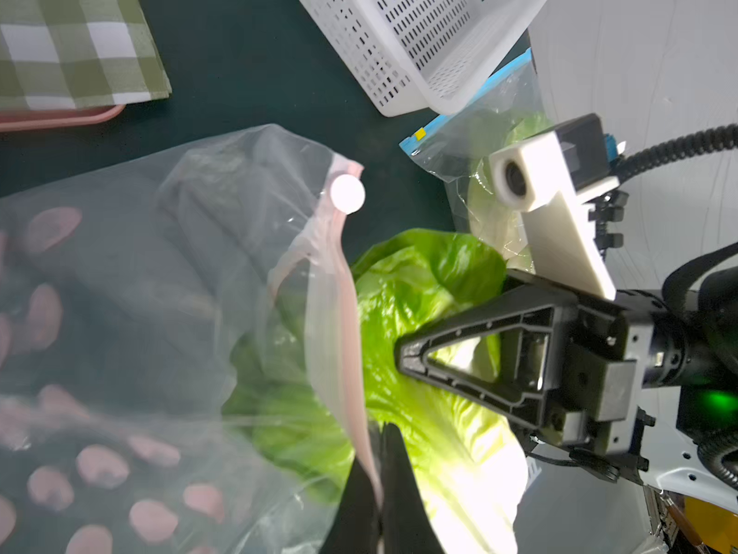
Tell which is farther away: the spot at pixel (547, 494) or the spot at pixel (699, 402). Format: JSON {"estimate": "spot at pixel (547, 494)"}
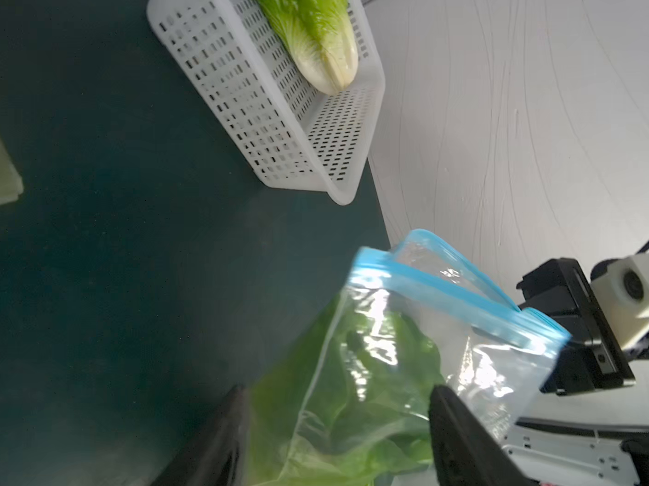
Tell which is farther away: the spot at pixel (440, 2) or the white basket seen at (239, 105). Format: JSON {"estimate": "spot at pixel (440, 2)"}
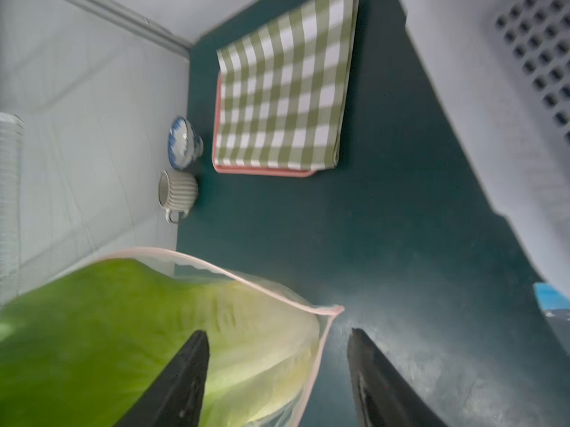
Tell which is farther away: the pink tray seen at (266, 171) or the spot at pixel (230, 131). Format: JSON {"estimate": "spot at pixel (230, 131)"}
